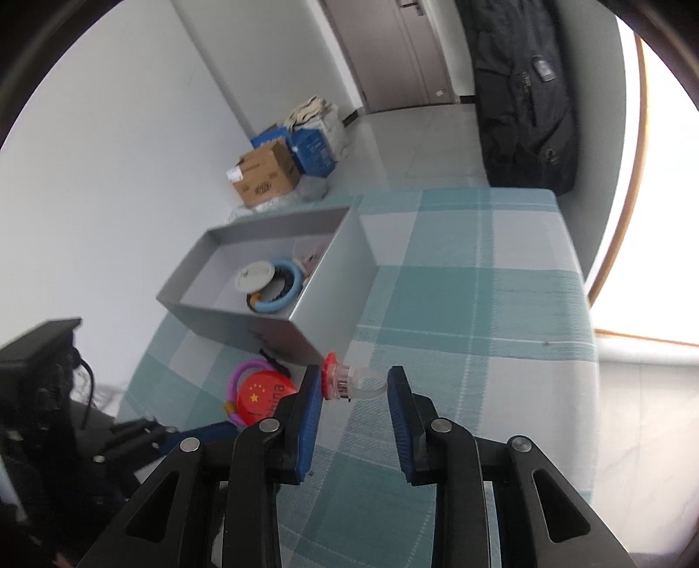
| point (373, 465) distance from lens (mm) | 127 |
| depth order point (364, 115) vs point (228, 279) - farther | point (364, 115) |
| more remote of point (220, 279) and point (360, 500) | point (220, 279) |
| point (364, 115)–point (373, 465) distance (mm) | 2717 |
